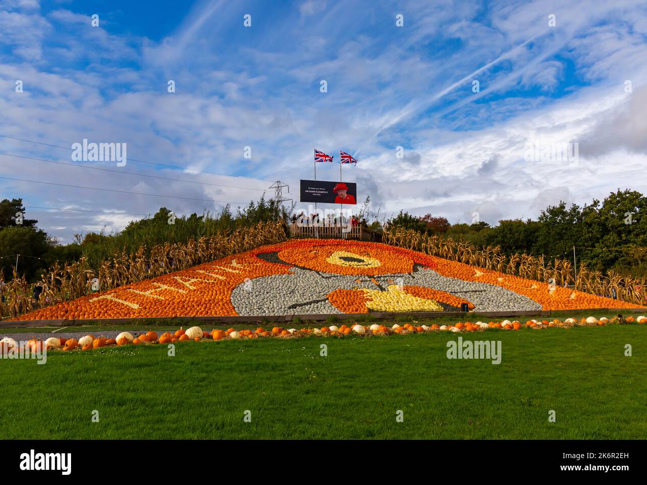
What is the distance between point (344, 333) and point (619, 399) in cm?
523

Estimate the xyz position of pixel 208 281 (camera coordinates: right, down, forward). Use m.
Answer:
(-4.62, 1.59, 16.59)

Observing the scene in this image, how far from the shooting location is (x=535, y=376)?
5740 mm

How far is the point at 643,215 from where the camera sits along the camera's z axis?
96.0ft

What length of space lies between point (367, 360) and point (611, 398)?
313cm

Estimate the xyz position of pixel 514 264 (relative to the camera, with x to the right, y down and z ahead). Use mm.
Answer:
(10724, 1243, 23120)

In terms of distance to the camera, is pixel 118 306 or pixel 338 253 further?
pixel 338 253

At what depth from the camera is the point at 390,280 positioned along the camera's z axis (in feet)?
60.7

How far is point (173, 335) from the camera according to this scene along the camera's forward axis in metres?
9.04

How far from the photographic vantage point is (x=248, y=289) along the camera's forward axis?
1596cm

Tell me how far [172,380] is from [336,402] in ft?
7.22

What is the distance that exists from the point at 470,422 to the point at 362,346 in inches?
145

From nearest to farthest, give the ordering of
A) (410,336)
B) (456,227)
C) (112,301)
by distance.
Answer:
1. (410,336)
2. (112,301)
3. (456,227)

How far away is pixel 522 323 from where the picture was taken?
12309 millimetres

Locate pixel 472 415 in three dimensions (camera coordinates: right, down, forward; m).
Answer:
(1.52, 1.77, 4.20)

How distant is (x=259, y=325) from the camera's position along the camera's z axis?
12292 mm

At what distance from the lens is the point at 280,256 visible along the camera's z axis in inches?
838

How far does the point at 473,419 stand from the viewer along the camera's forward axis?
4.10m

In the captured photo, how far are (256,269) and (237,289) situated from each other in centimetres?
299

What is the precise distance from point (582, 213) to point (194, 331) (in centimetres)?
3504
